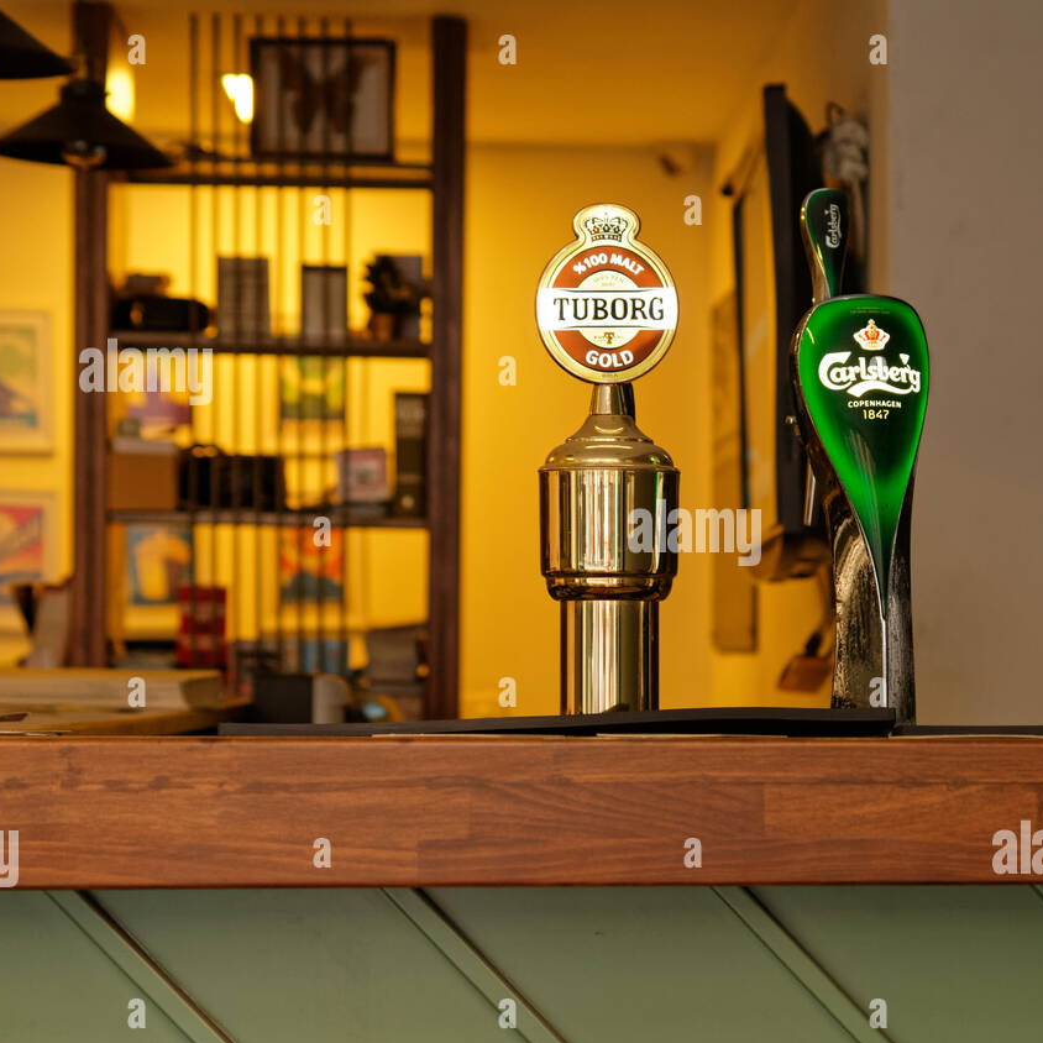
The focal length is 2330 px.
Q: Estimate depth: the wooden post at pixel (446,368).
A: 416 centimetres.
